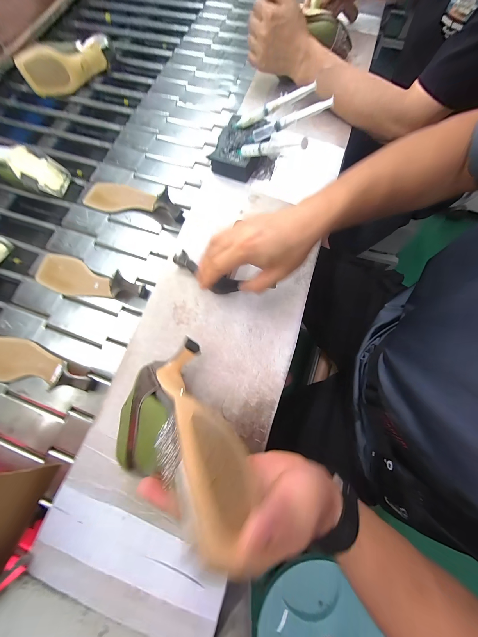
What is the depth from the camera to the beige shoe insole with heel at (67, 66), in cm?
59.3
